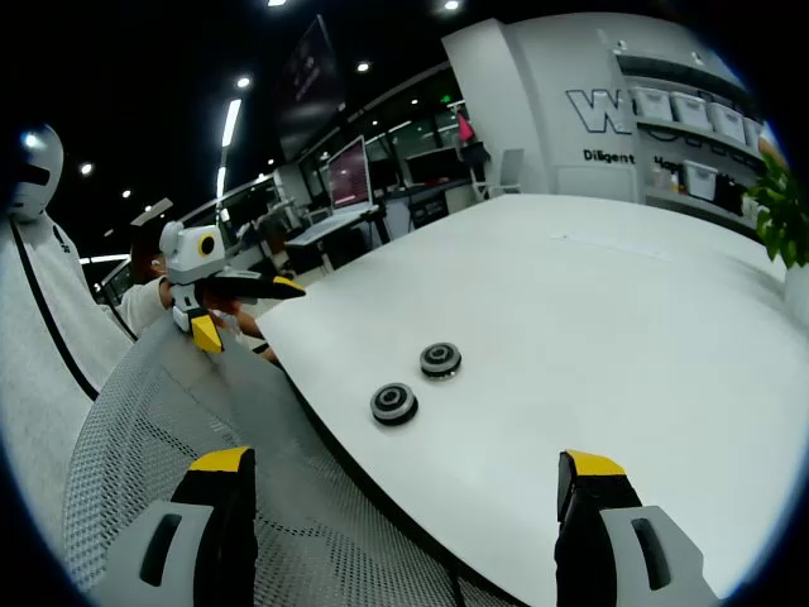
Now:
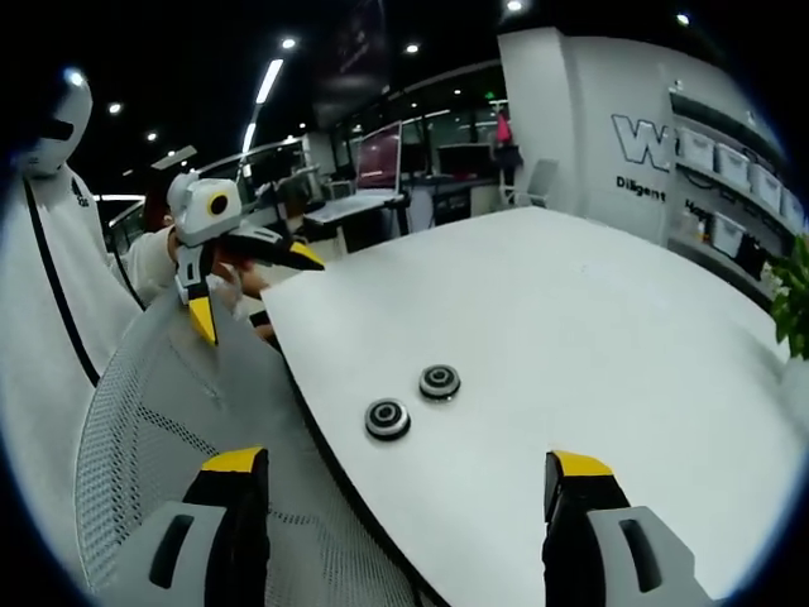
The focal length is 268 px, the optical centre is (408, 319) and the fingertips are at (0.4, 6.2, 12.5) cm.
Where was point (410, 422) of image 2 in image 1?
[417, 402]
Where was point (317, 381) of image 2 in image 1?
[319, 384]
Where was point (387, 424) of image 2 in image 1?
[393, 407]
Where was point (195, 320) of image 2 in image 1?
[197, 334]
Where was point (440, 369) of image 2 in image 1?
[439, 347]
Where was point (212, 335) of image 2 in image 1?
[218, 342]
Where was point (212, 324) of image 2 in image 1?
[217, 334]
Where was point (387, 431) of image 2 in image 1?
[394, 414]
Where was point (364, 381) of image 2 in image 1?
[364, 375]
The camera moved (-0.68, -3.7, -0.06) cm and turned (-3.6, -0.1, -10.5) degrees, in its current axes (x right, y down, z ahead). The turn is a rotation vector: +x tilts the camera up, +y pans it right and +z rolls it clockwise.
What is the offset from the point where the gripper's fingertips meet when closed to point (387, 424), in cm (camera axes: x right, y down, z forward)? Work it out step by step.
In image 1: (393, 407)
Lens distortion: too large to triangulate
Estimated depth ≈ 23.8 cm
Right of the camera ≈ -2.0 cm
Down from the camera ≈ 9.8 cm
Offset = (right, down, depth) − fingertips = (-2.0, 9.8, 23.8) − (0.4, 6.2, 12.5) = (-2.4, 3.6, 11.3) cm
Would the fingertips close on that exact spot? no
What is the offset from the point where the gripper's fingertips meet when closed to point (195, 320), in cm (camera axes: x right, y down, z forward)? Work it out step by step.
In image 1: (197, 334)
Lens distortion: too large to triangulate
Estimated depth ≈ 17.9 cm
Right of the camera ≈ -18.6 cm
Down from the camera ≈ 0.1 cm
Offset = (right, down, depth) − fingertips = (-18.6, 0.1, 17.9) − (0.4, 6.2, 12.5) = (-19.0, -6.1, 5.4) cm
Would the fingertips close on that exact spot? no
